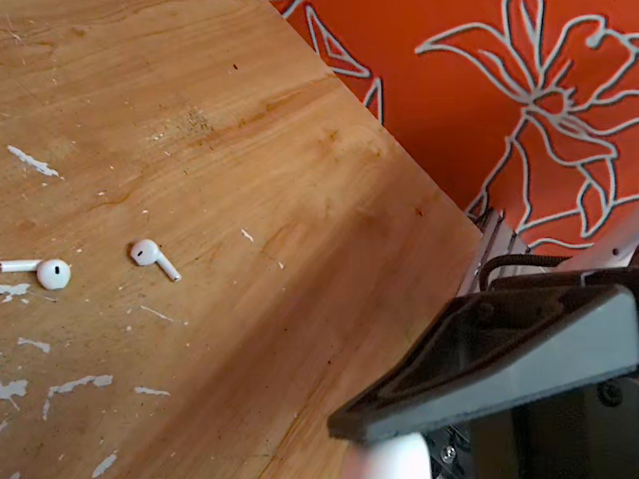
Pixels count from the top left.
Depth to the spot at pixel (607, 323), please. Answer: 12.3 centimeters
Estimate the true distance between the spot at pixel (600, 404) and the spot at pixel (607, 323). Answer: 2.8 centimeters
How far away from the viewer does the spot at pixel (414, 307) sit? Answer: 51.9 centimeters
The spot at pixel (208, 2) from the spot at pixel (293, 229), distance? Answer: 25.9 centimeters
How far are the spot at pixel (613, 419) and the spot at pixel (414, 307) from each other? Answer: 38.6 centimeters
delta depth the spot at pixel (458, 270) vs the spot at pixel (600, 404)? Answer: 46.2 centimeters
Which is nearest the camera out of the spot at pixel (293, 229) and the spot at pixel (613, 419)? Answer: The spot at pixel (613, 419)
